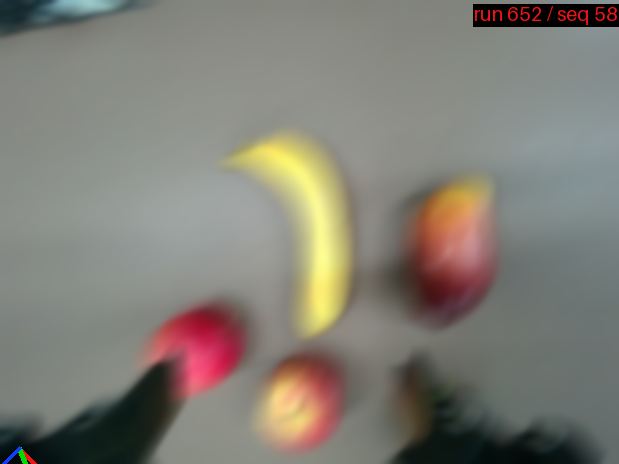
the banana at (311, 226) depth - 13 in
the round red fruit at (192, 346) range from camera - 12 in
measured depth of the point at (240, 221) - 15 in
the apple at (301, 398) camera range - 12 in
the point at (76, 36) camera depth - 15 in
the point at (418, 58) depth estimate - 13 in
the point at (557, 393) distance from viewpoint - 14 in
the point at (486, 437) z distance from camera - 4 in
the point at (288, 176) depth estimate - 13 in
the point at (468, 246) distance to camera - 12 in
